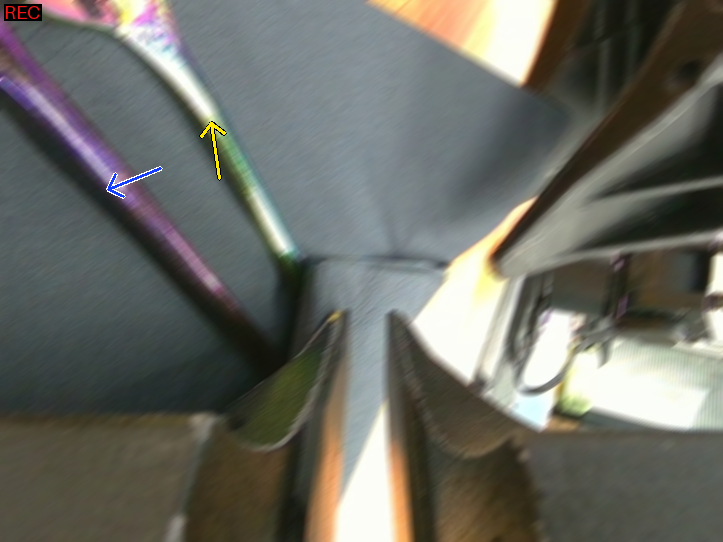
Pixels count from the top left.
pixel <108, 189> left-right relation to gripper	left
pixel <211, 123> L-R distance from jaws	left: 0.028 m
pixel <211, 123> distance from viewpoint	0.096 m
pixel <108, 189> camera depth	0.080 m
